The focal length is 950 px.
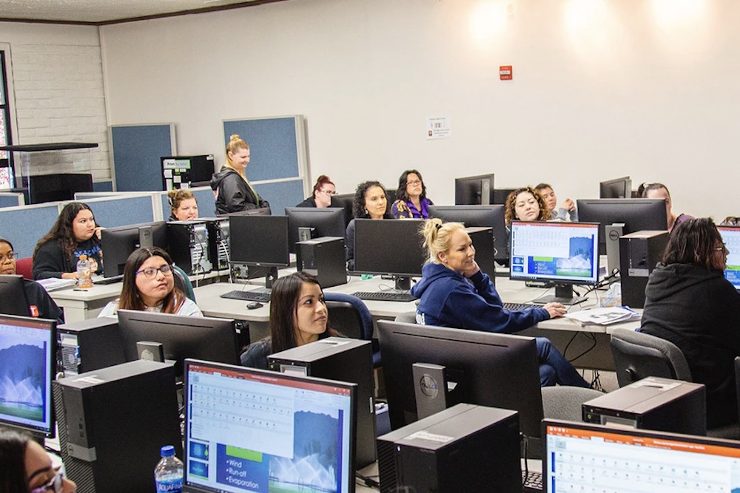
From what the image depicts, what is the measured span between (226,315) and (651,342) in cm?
249

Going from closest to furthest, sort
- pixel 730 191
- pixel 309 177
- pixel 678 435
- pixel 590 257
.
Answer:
1. pixel 678 435
2. pixel 590 257
3. pixel 730 191
4. pixel 309 177

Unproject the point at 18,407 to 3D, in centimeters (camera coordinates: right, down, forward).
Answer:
(-106, 49, 287)

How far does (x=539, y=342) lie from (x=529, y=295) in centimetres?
101

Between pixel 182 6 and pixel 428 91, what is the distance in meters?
2.85

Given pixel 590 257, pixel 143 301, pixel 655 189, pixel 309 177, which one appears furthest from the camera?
pixel 309 177

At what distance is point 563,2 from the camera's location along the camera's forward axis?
7367 mm

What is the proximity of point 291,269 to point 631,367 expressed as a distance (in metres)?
3.14

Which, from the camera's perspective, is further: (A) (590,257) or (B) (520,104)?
(B) (520,104)

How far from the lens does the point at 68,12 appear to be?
31.3 ft

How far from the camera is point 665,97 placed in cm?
704

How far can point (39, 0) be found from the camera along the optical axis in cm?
860

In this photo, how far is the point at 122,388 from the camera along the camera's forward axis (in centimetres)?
244

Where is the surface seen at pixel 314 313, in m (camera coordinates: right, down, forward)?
(-0.19, 0.23, 3.18)

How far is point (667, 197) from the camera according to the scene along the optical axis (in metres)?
5.74

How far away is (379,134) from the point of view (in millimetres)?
8602

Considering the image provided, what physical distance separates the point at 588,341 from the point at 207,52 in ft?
20.2

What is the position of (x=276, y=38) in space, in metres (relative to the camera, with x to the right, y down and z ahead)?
(-0.91, -2.02, 9.17)

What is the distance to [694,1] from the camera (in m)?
6.81

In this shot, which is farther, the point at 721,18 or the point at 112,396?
the point at 721,18

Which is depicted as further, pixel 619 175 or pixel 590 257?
pixel 619 175

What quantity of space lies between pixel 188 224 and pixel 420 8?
11.5 ft

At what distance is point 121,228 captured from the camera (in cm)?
554
